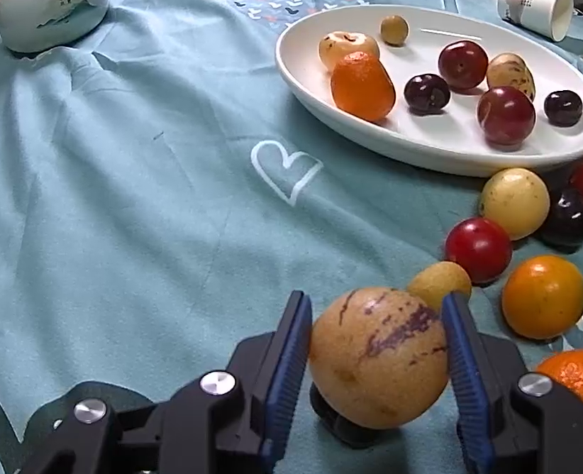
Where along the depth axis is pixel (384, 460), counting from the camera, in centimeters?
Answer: 14.2 centimeters.
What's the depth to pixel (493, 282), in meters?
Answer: 0.192 meters.
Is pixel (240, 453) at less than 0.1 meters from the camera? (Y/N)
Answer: Y.
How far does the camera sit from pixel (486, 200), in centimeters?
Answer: 20.1 centimeters.
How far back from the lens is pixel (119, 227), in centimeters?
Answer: 21.9 centimeters.
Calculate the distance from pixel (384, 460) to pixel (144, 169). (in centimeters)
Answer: 20.1 centimeters.
